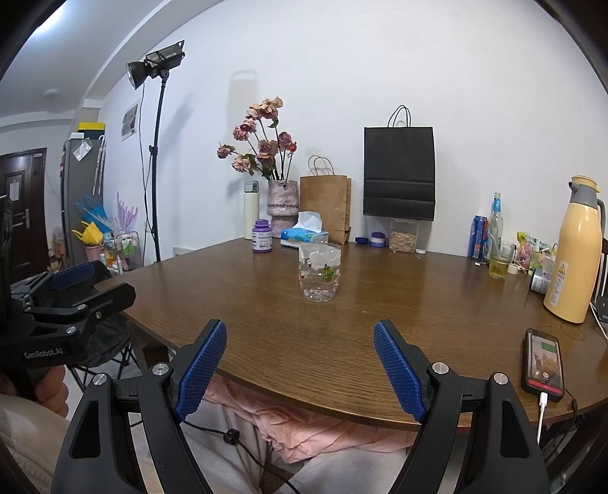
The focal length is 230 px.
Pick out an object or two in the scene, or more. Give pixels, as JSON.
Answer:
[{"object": "phone", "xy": [543, 361]}, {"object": "yellow thermos", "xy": [576, 251]}]

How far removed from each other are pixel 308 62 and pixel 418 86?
1.673 ft

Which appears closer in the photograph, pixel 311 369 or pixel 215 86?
pixel 311 369

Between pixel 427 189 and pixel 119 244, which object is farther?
pixel 119 244

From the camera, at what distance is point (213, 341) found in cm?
9.6

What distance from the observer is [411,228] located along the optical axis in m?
0.76

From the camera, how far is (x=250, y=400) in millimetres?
307

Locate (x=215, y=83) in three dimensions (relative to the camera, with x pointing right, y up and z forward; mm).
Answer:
(-506, 1032, 1028)

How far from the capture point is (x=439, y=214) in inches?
30.55

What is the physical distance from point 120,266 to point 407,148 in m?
2.09

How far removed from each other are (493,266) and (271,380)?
674 mm

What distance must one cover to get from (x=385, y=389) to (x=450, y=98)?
1009 millimetres

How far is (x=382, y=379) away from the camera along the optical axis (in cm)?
21.3

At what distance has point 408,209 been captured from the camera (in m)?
0.70

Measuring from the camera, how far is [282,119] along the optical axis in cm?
93.6

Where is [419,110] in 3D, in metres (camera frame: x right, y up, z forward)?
(0.466, 0.578, 0.693)

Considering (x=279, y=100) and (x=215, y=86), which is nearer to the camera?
(x=279, y=100)

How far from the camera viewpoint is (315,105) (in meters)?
0.86
